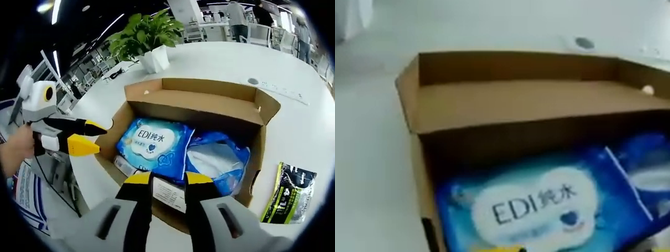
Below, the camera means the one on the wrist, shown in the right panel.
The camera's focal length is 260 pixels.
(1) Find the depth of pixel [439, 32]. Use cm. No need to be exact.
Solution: 43
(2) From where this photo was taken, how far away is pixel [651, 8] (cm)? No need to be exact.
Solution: 76
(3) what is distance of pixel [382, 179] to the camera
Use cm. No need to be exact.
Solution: 25
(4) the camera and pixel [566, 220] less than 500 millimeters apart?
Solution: Yes.
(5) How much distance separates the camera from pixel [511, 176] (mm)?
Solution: 228
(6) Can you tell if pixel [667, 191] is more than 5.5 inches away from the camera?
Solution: Yes.
